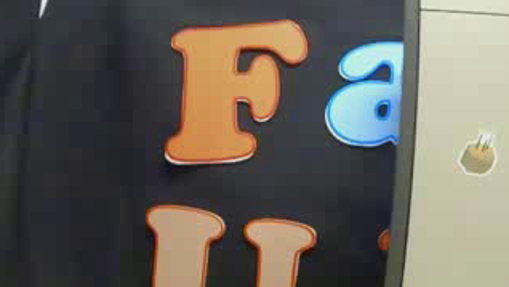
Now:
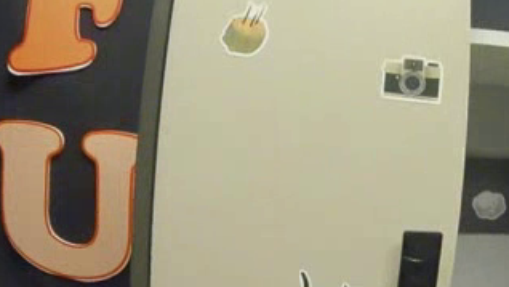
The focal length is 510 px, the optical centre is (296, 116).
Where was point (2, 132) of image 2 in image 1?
[157, 216]
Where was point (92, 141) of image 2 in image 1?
[254, 229]
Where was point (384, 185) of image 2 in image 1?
out of view
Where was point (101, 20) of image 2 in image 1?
[259, 114]
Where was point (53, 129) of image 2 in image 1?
[213, 215]
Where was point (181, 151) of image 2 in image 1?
[428, 253]
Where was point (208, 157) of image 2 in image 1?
[453, 257]
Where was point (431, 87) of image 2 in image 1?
out of view
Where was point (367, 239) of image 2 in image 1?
out of view
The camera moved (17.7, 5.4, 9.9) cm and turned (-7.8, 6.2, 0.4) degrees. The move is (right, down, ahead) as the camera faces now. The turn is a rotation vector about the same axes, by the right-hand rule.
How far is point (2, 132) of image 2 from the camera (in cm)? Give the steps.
Same point in image 1: (157, 216)
Lens distortion: too large to triangulate
Depth ≈ 84.6 cm
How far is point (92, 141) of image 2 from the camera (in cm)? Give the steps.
Same point in image 1: (254, 229)
Lens distortion: too large to triangulate
Depth ≈ 84.6 cm
